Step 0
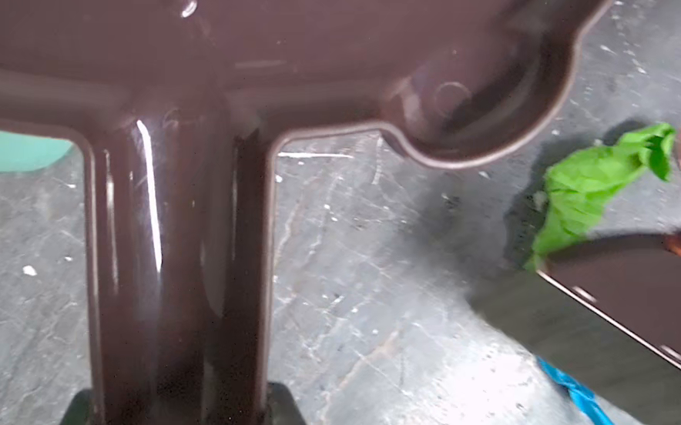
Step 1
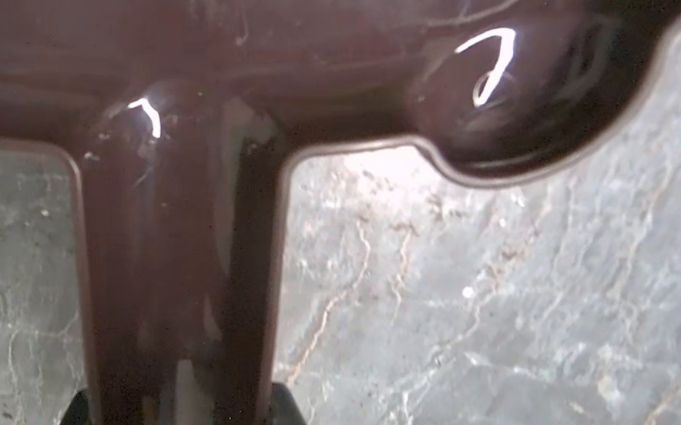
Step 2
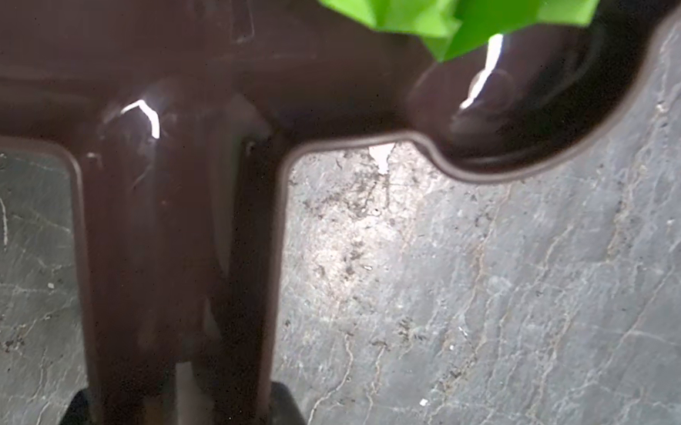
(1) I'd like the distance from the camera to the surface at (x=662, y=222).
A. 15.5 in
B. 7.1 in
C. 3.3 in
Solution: B
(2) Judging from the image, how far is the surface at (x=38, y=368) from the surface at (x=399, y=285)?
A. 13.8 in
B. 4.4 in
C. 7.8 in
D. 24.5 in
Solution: B
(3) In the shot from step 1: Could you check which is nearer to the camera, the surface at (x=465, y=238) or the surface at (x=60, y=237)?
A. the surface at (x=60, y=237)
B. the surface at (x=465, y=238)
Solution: A
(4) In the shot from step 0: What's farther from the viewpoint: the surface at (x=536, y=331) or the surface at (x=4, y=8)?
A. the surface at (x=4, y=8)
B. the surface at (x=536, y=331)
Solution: B
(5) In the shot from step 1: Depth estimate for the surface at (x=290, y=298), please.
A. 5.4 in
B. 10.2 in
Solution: A
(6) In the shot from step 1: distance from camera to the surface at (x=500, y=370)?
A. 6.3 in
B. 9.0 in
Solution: A
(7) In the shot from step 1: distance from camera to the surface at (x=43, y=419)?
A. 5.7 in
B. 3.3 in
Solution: A
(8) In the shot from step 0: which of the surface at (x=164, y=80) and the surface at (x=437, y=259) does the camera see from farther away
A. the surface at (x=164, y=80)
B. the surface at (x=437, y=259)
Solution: B
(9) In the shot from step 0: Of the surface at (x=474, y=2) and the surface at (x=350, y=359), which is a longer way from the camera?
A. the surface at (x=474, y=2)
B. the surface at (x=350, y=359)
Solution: B
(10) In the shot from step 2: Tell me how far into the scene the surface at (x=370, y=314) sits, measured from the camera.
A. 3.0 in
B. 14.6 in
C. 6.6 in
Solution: C
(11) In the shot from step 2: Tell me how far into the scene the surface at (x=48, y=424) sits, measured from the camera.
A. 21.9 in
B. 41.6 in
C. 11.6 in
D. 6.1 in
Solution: D
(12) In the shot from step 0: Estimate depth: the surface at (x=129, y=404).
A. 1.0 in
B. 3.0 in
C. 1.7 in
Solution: B
